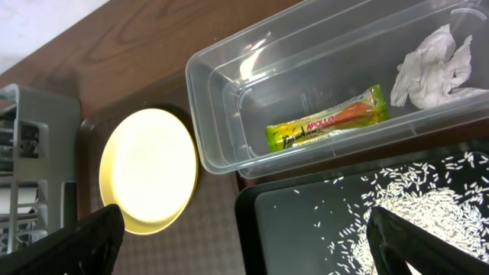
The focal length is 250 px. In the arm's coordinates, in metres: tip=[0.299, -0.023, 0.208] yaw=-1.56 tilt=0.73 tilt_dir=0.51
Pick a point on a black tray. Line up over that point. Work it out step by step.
Black tray: at (284, 247)
Going straight down, the gripper lands at: (314, 199)
Error right in the picture ~ -0.038 m
Error up in the picture ~ -0.056 m
Picture right, in the arm's axes = (cos(yaw), sin(yaw)) = (cos(-1.56), sin(-1.56)) = (0.011, -1.000)
Picture up, in the arm's axes = (-sin(yaw), cos(yaw)) = (1.000, 0.011)
Move = error right * picture right + error up * picture up = -0.038 * (0.011, -1.000) + (-0.056) * (1.000, 0.011) = (-0.056, 0.037) m
New position = tip + move = (0.299, -0.023) + (-0.056, 0.037) = (0.243, 0.014) m
Length of the move = sqrt((-0.056)**2 + 0.037**2) = 0.067 m
Already lined up (within 0.02 m)? 0.067 >= 0.02, so no
